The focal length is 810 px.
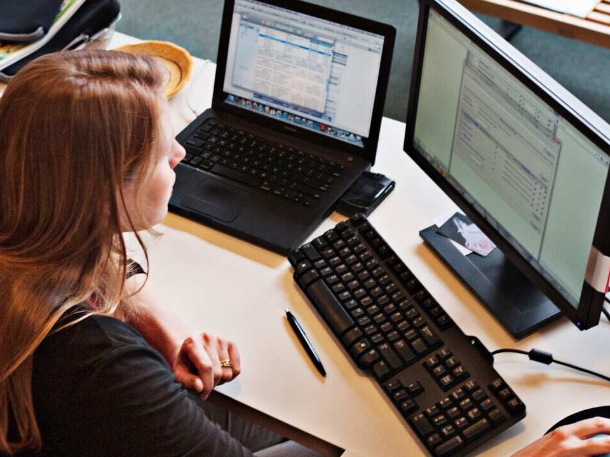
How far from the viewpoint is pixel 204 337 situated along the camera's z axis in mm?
1191

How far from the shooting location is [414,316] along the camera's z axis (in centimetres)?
122

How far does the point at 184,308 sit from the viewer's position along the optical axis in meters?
1.27

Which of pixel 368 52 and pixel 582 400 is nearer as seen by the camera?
pixel 582 400

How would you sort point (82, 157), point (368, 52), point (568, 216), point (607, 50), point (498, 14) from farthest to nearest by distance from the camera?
point (607, 50) → point (498, 14) → point (368, 52) → point (568, 216) → point (82, 157)

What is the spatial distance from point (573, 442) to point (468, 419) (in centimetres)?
14

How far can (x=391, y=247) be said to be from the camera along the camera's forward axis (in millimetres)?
1371

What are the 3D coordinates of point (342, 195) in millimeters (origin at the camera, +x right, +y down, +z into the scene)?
(66, -58, 1435)

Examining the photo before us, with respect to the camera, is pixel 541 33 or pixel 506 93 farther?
pixel 541 33

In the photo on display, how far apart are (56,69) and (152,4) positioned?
2490mm

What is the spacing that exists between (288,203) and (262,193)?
0.05 m

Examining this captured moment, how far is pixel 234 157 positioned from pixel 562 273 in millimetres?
633

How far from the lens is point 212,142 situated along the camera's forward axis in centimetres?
153

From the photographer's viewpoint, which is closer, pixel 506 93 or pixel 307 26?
pixel 506 93

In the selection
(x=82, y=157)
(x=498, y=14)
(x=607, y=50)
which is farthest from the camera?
(x=607, y=50)

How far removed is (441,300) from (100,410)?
578 mm

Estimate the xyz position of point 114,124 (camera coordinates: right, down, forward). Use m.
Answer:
(-0.22, -0.12, 0.95)

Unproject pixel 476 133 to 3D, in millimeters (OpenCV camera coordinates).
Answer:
(259, -144, 1240)

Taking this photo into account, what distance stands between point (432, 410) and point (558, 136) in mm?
400

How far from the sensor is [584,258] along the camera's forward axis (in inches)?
43.0

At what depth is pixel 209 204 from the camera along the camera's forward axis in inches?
56.0

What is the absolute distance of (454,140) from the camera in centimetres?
131

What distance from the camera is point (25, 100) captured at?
37.1 inches
